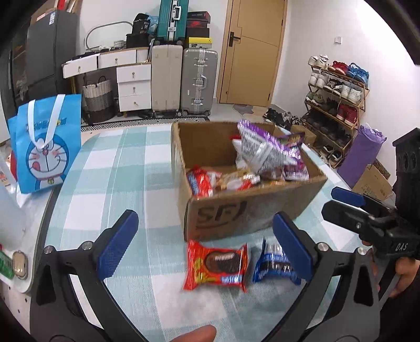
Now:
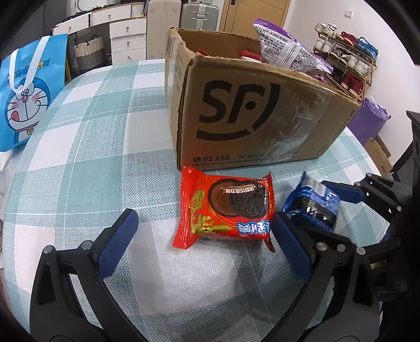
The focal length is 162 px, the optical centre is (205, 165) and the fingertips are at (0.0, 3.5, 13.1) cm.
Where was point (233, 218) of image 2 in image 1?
[219, 274]
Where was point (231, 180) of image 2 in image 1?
[219, 251]
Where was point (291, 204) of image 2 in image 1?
[259, 264]
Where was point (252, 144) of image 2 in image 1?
[233, 226]
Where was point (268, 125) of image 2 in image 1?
[242, 217]
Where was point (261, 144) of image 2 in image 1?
[241, 225]
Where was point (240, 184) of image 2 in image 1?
[225, 253]
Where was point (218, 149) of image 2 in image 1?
[210, 231]
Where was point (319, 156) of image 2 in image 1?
[297, 216]
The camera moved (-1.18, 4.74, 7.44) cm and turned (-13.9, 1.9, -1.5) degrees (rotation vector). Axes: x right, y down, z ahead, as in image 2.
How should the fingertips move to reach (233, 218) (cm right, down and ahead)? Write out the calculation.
Same point in image 1: (219, 274)
Lens distortion: too large to triangulate
Depth by eye: about 10.1 cm
Right of the camera: about 1.8 cm
Down from the camera: about 3.5 cm
Offset = (right, down, depth) - fingertips = (1.8, 3.5, 10.1) - (0.0, 3.5, 13.1) = (1.8, 0.0, -3.0) cm
If I closed now, would that point be between the fingertips? maybe
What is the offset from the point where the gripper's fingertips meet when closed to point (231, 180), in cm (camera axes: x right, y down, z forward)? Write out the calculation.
Same point in image 1: (219, 251)
Lens distortion: too large to triangulate
Depth by eye: about 11.9 cm
Right of the camera = (x - centre x) * depth / focal length = (231 - 205) * 11.9 / 162 = 1.9 cm
Down from the camera = (y - centre y) * depth / focal length = (180 - 165) * 11.9 / 162 = 1.1 cm
Offset = (right, down, depth) - fingertips = (1.9, 1.1, 11.9) - (0.0, 3.5, 13.1) = (1.9, -2.4, -1.2) cm
If I closed now, would that point be between the fingertips? no
